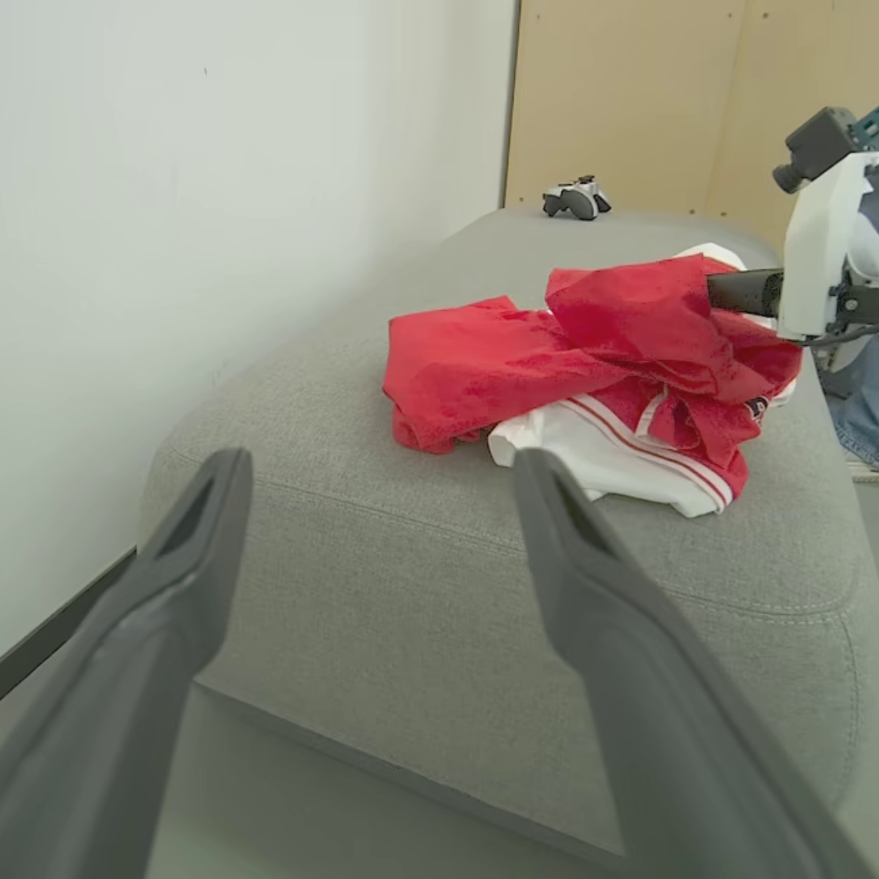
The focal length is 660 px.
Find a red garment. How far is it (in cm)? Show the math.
Location: (633, 342)
Endpoints: (390, 332), (791, 380)
Apparent size = sqrt((791 - 390)**2 + (380 - 332)**2) = 404 px
Actual size ~ 29.4 cm
Distance = focal length * actual size / apparent size = 660 * 29.4 / 404 = 48.0 cm
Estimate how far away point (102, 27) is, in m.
0.694
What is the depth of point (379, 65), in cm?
126.9
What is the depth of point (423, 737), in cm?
50.8
